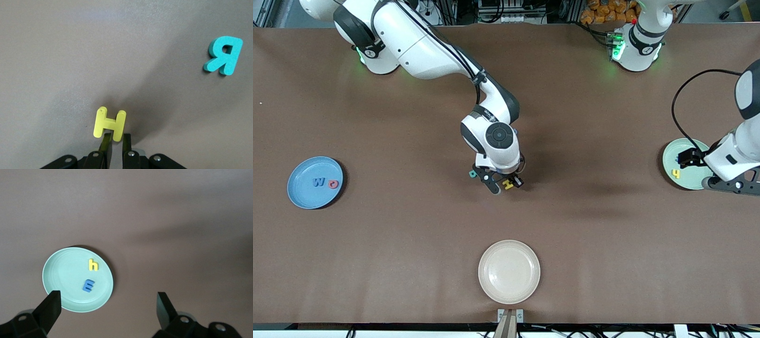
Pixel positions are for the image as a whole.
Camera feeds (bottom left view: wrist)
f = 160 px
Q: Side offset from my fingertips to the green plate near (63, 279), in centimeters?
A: left 15.5 centimeters
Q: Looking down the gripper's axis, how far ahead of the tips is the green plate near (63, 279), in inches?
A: around 12.0 inches
